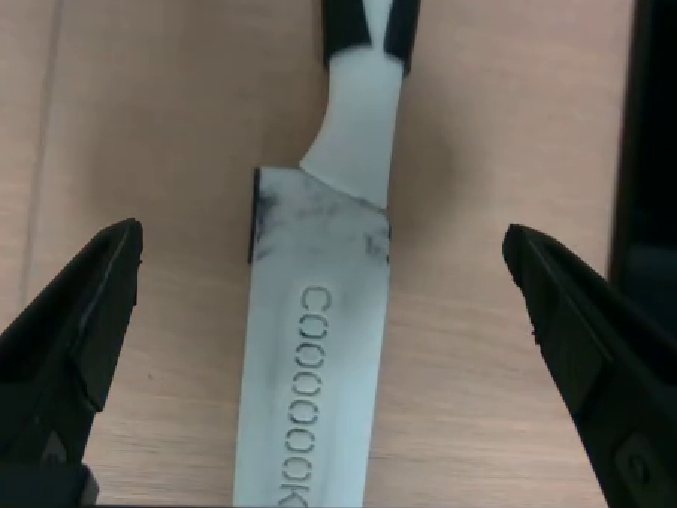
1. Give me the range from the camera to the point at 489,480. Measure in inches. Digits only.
7.5
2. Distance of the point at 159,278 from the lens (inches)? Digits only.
6.5
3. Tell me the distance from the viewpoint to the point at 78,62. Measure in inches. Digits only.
6.3
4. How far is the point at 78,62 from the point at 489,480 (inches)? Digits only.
8.4
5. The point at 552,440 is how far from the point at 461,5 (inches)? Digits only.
6.6
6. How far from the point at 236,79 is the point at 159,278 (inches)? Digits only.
3.0
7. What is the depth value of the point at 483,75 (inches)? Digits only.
7.4
